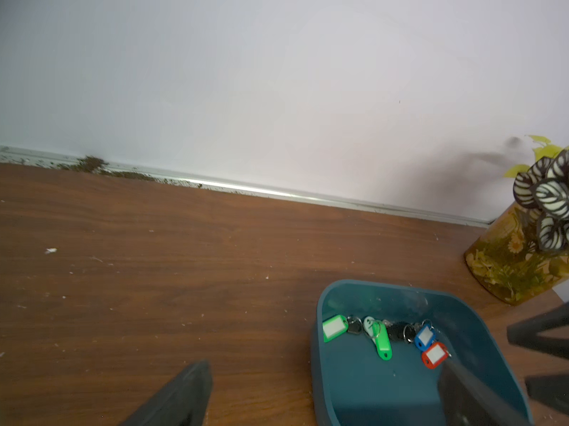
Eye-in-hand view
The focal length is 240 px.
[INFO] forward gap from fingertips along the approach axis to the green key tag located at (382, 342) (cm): 16
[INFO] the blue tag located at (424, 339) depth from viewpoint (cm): 35
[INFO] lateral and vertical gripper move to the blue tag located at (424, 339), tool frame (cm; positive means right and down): [15, 20]
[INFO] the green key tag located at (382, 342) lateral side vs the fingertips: right
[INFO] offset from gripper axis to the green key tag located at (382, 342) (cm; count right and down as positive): [8, 19]
